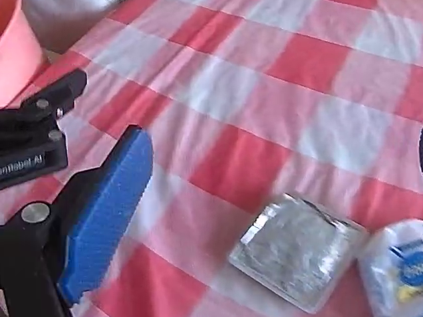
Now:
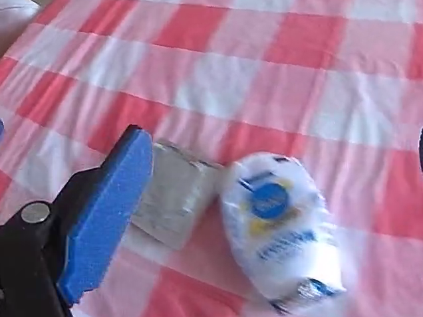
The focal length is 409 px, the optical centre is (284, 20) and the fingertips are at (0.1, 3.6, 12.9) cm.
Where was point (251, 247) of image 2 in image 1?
[399, 314]
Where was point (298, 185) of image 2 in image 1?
out of view
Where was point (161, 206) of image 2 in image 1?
[292, 265]
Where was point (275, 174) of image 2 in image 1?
out of view
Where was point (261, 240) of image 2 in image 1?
[411, 308]
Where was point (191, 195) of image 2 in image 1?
[329, 256]
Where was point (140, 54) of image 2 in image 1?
[252, 84]
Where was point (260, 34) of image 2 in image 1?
[388, 84]
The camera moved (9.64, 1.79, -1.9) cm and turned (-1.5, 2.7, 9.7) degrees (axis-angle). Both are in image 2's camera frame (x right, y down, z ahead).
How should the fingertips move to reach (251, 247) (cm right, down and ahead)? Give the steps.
Match in image 1: (399, 314)
Lens distortion: too large to triangulate
Estimated depth ≈ 19.4 cm
Right of the camera ≈ -1.8 cm
Down from the camera ≈ 12.2 cm
From the fingertips = (right, down, depth) - fingertips = (-1.8, 12.2, 19.4) - (0.1, 3.6, 12.9) = (-1.9, 8.6, 6.5) cm
Between the fingers? no
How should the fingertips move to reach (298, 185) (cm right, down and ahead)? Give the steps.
Match in image 1: out of view, so can't triangulate
Estimated depth ≈ 22.1 cm
Right of the camera ≈ 0.8 cm
Down from the camera ≈ 9.5 cm
From the fingertips = (right, down, depth) - fingertips = (0.8, 9.5, 22.1) - (0.1, 3.6, 12.9) = (0.7, 5.9, 9.2) cm
Between the fingers? no
